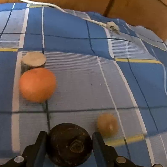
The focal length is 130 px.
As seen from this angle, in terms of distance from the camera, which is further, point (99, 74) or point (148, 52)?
point (148, 52)

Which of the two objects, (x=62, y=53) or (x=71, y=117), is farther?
(x=62, y=53)

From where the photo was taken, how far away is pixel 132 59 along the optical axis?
0.267 m

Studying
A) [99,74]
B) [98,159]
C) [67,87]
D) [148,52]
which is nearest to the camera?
[98,159]

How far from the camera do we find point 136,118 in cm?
18.2

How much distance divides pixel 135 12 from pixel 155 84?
319 millimetres

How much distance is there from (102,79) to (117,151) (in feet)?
0.367

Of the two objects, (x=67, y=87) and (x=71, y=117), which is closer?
(x=71, y=117)

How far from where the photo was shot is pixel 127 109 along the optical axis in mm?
186

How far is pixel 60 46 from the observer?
22.2 centimetres

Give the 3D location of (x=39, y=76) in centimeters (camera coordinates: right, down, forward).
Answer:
(-4.5, -0.7, 12.8)

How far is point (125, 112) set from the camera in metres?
0.182

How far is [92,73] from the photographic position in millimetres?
208

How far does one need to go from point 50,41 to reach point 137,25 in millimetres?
415

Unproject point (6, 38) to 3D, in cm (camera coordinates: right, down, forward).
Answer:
(-13.1, -8.3, 19.1)

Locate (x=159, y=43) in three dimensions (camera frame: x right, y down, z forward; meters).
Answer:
(0.313, -0.173, 0.455)

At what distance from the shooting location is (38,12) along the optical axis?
0.837 ft

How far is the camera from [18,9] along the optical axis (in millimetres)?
254

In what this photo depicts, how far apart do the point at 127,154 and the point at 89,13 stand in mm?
401

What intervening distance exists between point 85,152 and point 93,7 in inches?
16.78

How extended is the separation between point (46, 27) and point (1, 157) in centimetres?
24.1

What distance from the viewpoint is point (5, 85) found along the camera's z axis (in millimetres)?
142

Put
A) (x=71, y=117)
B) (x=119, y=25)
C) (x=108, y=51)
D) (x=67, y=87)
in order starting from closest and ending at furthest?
1. (x=71, y=117)
2. (x=67, y=87)
3. (x=108, y=51)
4. (x=119, y=25)
